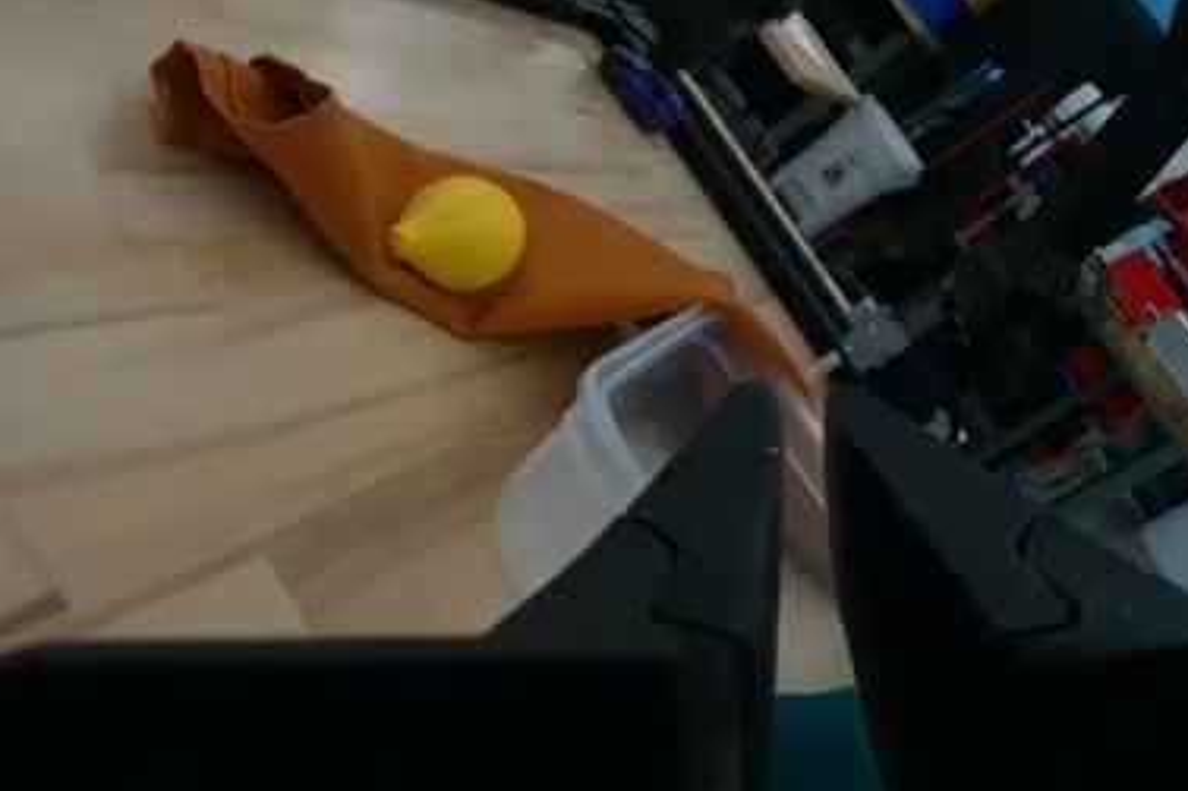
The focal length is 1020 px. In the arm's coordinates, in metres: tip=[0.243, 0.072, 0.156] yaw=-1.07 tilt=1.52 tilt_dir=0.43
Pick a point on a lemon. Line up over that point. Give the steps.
Lemon: pixel (461, 231)
Spot straight below the gripper: below the image
Offset right in the image ~ 0.001 m
Offset up in the image ~ 0.255 m
Image right, in the arm's axes = (cos(yaw), sin(yaw)) = (cos(-1.07), sin(-1.07)) = (0.480, -0.877)
Image up, in the arm's axes = (-sin(yaw), cos(yaw)) = (0.877, 0.480)
Move = offset right * image right + offset up * image up = 0.001 * (0.480, -0.877) + 0.255 * (0.877, 0.480) = (0.224, 0.122) m
Target = tip + move = (0.243, 0.072) + (0.224, 0.122) = (0.467, 0.194) m
Distance to move = sqrt(0.224**2 + 0.122**2) = 0.255 m
Lined up before moving (within 0.02 m)? 0.255 >= 0.02, so no
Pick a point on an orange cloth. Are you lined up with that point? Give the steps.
Orange cloth: pixel (250, 115)
Spot straight below the gripper: below the image
Offset right in the image ~ -0.075 m
Offset up in the image ~ 0.218 m
Image right, in the arm's axes = (cos(yaw), sin(yaw)) = (cos(-1.07), sin(-1.07)) = (0.480, -0.877)
Image up, in the arm's axes = (-sin(yaw), cos(yaw)) = (0.877, 0.480)
Move = offset right * image right + offset up * image up = -0.075 * (0.480, -0.877) + 0.218 * (0.877, 0.480) = (0.155, 0.170) m
Target = tip + move = (0.243, 0.072) + (0.155, 0.170) = (0.398, 0.242) m
Distance to move = sqrt(0.155**2 + 0.170**2) = 0.230 m
Lined up (within 0.02 m)? 0.230 >= 0.02, so no
